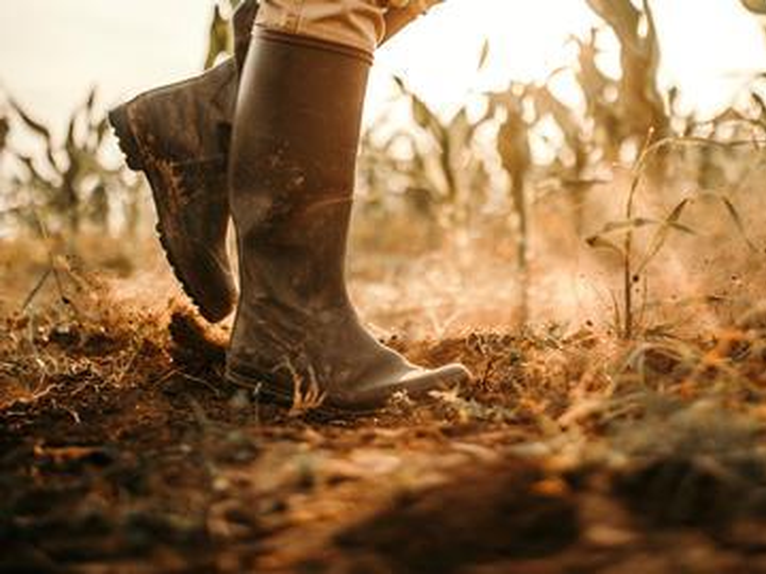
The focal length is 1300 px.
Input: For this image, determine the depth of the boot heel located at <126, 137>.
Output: The depth is 5.4 ft.
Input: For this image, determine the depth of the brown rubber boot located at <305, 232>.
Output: The depth is 5.0 ft.
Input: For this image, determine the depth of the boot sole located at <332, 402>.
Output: The depth is 5.0 ft.
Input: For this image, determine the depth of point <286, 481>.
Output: The depth is 3.8 ft.
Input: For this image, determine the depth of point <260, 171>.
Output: The depth is 5.0 ft.
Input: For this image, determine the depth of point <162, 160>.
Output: The depth is 5.4 ft.
